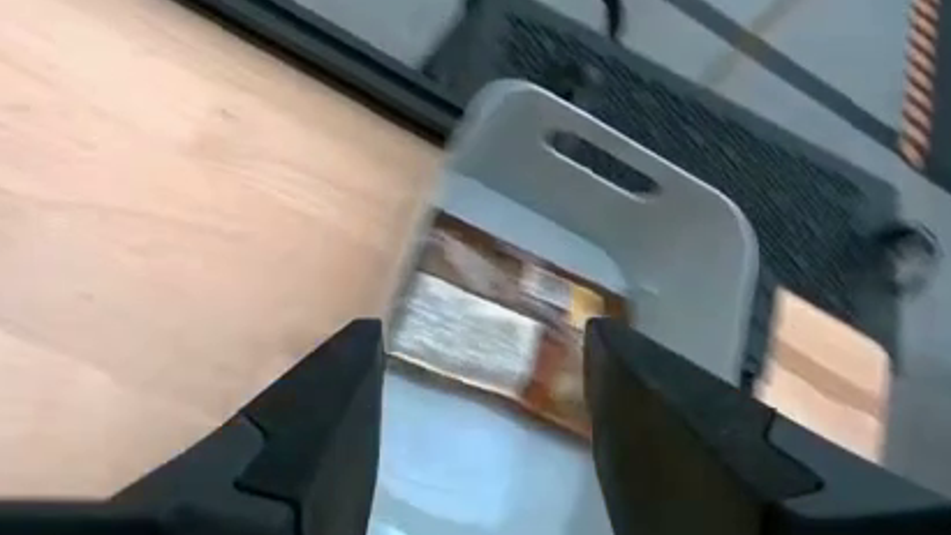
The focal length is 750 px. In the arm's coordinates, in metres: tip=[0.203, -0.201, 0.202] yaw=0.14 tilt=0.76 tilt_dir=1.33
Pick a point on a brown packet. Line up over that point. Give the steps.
Brown packet: pixel (496, 309)
Going straight down, the gripper lands at: (263, 427)
Error right in the picture: about 0.100 m
Error up in the picture: about 0.054 m
Picture right, in the arm's axes = (cos(yaw), sin(yaw)) = (cos(0.14), sin(0.14)) = (0.990, 0.140)
Picture up, in the arm's axes = (-sin(yaw), cos(yaw)) = (-0.140, 0.990)
Move = error right * picture right + error up * picture up = 0.100 * (0.990, 0.140) + 0.054 * (-0.140, 0.990) = (0.091, 0.067) m
Target = tip + move = (0.203, -0.201) + (0.091, 0.067) = (0.294, -0.134) m
Length of the move = sqrt(0.091^2 + 0.067^2) = 0.113 m
Lined up already (within 0.02 m)? 0.113 >= 0.02, so no
